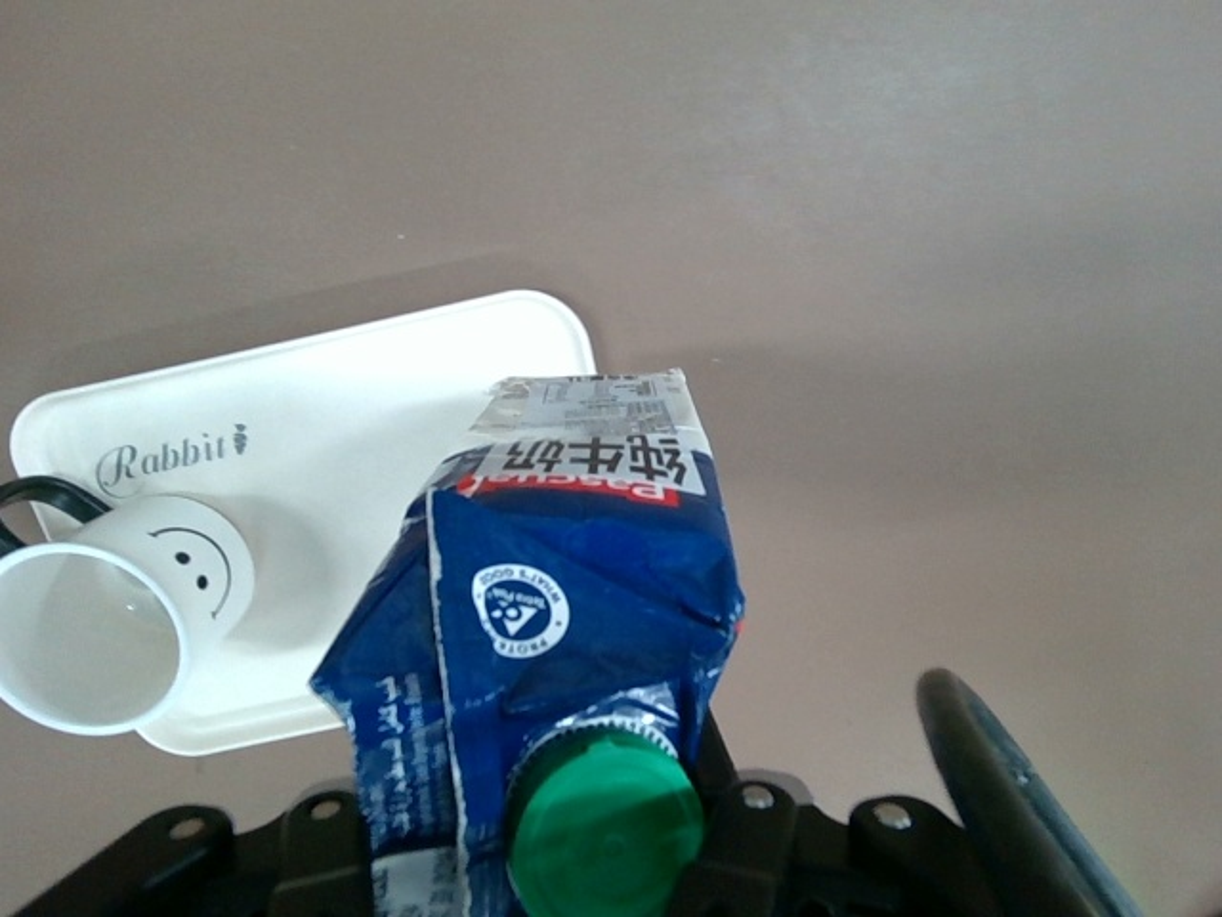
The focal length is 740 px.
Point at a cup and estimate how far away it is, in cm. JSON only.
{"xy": [117, 610], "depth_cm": 39.5}
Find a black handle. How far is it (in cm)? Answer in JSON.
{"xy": [41, 488], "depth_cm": 37.1}
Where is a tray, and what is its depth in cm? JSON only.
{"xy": [312, 438], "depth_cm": 39.3}
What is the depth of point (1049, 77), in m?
0.367
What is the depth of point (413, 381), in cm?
38.6
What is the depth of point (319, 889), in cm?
8.8
